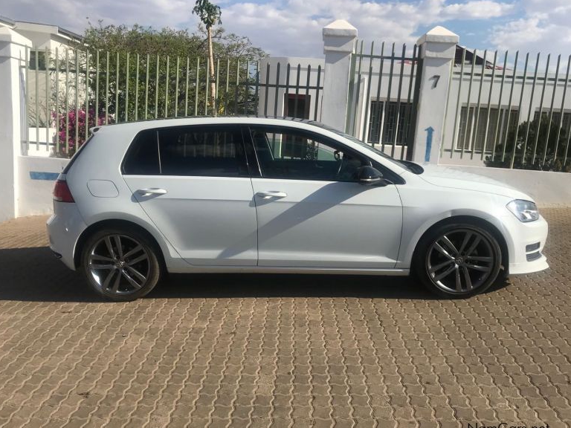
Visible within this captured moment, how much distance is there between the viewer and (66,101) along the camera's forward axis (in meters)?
8.56

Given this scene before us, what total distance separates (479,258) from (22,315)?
4.03 metres

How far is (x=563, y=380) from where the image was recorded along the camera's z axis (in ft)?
11.4

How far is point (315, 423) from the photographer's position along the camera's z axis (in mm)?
3046

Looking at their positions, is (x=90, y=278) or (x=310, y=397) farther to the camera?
(x=90, y=278)

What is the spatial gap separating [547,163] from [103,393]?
8.82 meters

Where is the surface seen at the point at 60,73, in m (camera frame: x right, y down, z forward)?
(-3.67, -2.30, 8.83)

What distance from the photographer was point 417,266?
482 cm

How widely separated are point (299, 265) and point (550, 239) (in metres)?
4.30

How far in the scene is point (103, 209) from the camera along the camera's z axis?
4720 mm

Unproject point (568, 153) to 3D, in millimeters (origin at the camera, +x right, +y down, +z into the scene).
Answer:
(5662, -1212, 10743)

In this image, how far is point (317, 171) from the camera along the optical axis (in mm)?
4775

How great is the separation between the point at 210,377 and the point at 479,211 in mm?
2676

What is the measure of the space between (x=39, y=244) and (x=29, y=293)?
2.11 m

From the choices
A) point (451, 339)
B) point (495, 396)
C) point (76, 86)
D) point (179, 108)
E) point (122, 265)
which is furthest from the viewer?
point (179, 108)

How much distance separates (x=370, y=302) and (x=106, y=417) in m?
2.59

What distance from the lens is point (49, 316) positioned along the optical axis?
4650 mm

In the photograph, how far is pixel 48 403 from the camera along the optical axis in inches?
129

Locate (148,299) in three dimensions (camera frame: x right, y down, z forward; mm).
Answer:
(-1285, 805, 5041)

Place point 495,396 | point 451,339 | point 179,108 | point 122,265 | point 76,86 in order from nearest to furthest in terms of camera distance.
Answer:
point 495,396 < point 451,339 < point 122,265 < point 76,86 < point 179,108

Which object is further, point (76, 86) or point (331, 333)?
point (76, 86)

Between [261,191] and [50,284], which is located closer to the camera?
[261,191]

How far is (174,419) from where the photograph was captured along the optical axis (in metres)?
3.10
